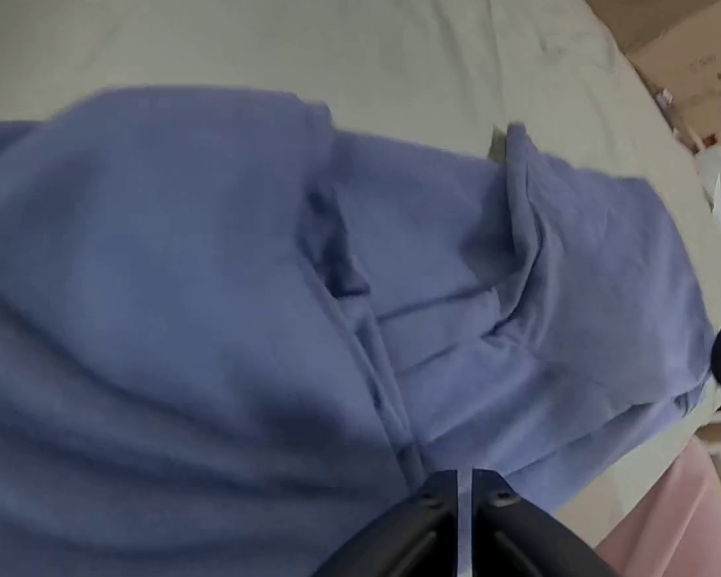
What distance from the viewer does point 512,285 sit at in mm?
145

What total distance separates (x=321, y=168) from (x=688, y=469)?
34.7cm

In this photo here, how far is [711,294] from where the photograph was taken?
31.7cm

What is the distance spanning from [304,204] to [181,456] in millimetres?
89

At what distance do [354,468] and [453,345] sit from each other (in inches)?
2.16

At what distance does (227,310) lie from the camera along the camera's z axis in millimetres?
110

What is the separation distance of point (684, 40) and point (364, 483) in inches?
32.88

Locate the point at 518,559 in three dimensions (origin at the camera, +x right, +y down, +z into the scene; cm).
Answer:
(2.8, 5.5, 5.7)

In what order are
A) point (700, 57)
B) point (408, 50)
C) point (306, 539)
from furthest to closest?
point (700, 57) > point (408, 50) > point (306, 539)

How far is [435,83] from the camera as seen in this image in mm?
185

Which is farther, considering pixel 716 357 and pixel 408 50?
pixel 408 50

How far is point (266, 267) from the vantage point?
0.119m

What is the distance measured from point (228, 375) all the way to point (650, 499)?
0.929 ft

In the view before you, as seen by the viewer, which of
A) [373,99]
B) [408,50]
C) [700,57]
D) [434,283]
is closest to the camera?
[434,283]

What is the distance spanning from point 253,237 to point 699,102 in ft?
3.314

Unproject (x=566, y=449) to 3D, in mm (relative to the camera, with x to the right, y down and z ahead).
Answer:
(92, 75, 143)

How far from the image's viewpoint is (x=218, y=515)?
9.2cm

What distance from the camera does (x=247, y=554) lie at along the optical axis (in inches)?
3.57

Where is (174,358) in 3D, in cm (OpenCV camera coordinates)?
(-5.5, 1.9, 10.1)

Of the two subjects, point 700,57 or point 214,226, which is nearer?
point 214,226

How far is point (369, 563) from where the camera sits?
0.200 feet

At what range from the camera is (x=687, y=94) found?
54.3 centimetres
